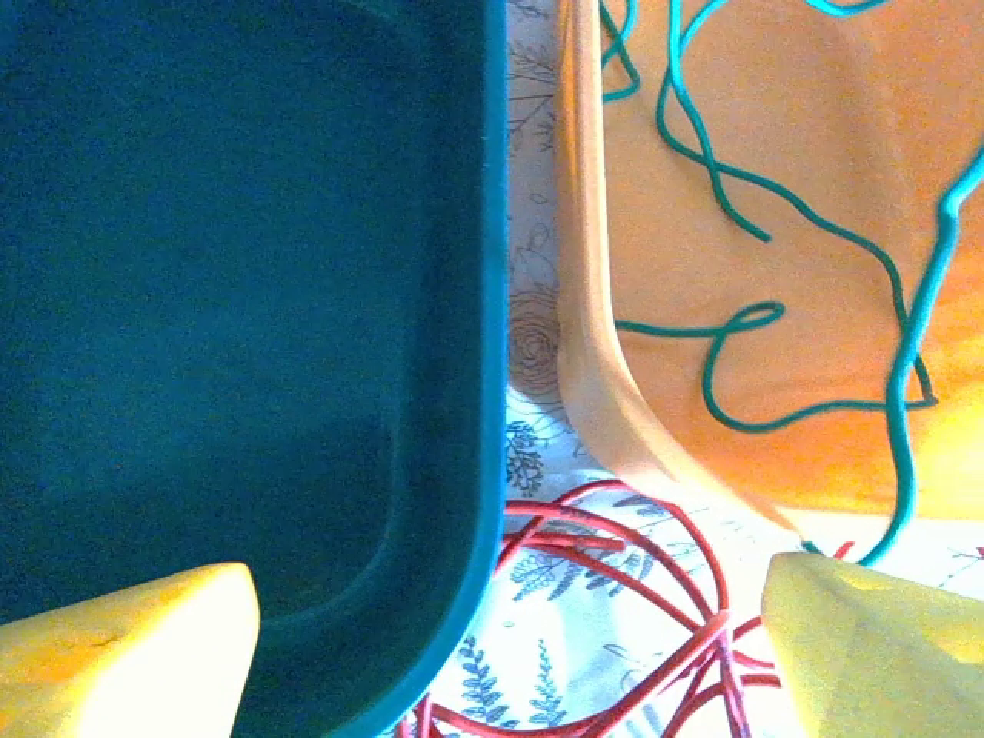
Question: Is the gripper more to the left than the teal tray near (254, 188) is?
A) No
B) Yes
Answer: A) No

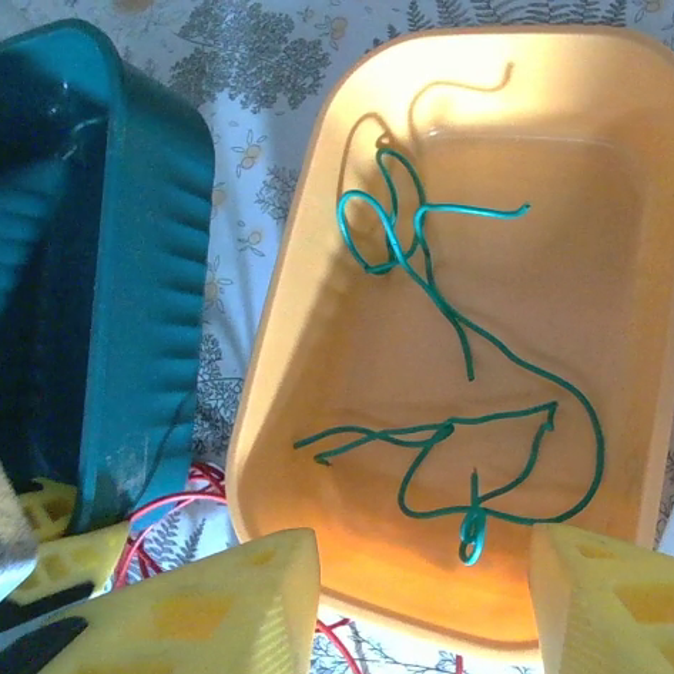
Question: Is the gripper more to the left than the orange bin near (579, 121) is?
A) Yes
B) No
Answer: A) Yes

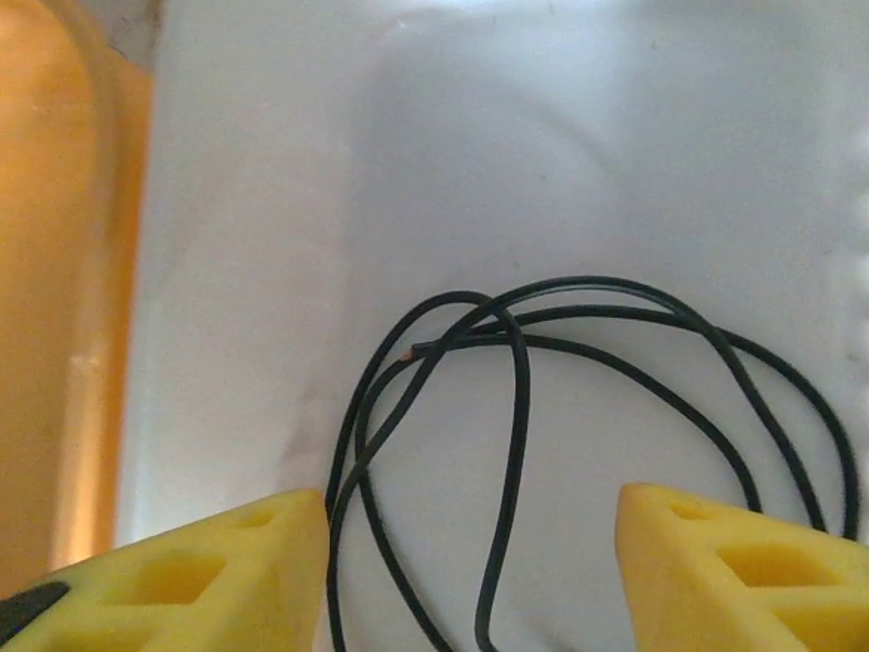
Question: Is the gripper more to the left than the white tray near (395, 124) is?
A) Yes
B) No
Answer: B) No

